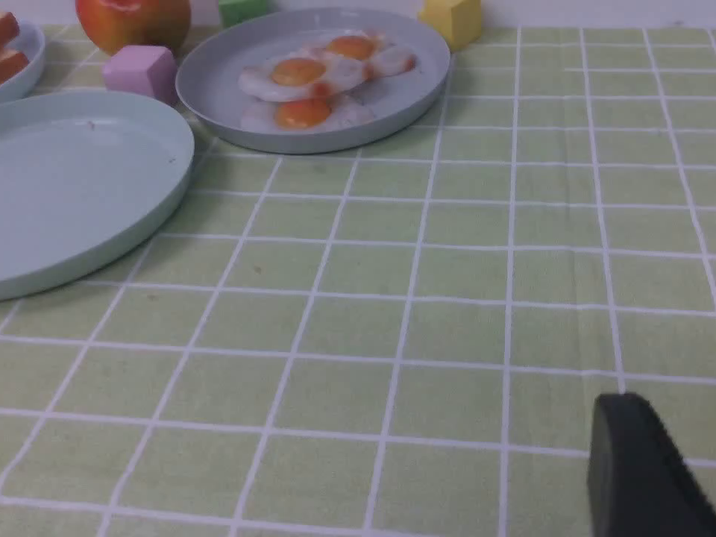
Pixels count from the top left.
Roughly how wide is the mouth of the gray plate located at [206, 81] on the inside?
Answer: around 7 inches
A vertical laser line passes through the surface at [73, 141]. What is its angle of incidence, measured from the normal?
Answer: around 3°
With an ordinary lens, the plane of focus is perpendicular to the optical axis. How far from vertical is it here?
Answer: around 42°
